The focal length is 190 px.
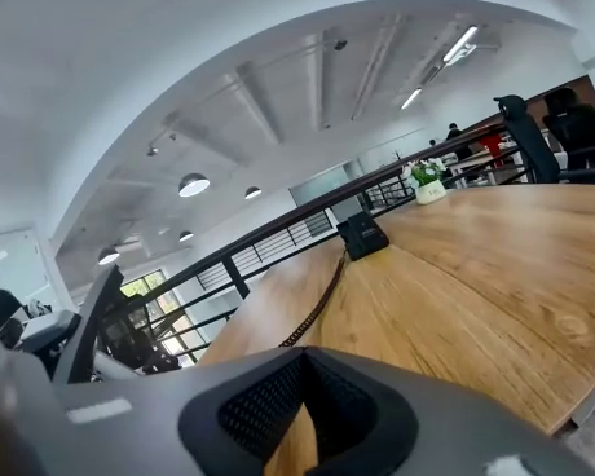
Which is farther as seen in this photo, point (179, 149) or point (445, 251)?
point (179, 149)

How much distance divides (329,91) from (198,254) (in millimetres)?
6099

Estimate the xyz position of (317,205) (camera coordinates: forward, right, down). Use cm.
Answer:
(110.0, 11.2, -18.7)

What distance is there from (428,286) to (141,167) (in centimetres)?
485.7

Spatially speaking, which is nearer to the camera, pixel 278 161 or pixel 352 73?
pixel 352 73

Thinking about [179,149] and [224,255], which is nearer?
[224,255]

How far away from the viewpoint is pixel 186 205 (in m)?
5.866

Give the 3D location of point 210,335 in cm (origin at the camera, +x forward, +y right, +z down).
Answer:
(528.6, -268.2, 292.3)

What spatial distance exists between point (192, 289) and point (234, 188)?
355.5 cm

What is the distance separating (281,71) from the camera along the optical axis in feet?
10.289

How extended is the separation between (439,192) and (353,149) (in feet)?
20.095

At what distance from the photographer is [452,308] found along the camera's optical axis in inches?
7.61

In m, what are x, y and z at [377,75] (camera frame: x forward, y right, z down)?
(3.709, 1.799, -3.841)

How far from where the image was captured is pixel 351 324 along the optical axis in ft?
0.905

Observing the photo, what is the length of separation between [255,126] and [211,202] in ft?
9.062

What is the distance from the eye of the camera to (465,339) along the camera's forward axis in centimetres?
14.4

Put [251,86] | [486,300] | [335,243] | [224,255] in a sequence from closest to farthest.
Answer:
[486,300], [335,243], [224,255], [251,86]

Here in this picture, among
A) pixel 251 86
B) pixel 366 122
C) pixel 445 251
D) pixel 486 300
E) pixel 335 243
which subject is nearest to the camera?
pixel 486 300

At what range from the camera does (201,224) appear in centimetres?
617.8

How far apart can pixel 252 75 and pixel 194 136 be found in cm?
171.7

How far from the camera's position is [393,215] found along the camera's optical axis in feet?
2.734

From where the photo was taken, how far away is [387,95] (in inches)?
184.78

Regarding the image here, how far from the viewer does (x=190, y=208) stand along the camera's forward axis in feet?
19.466
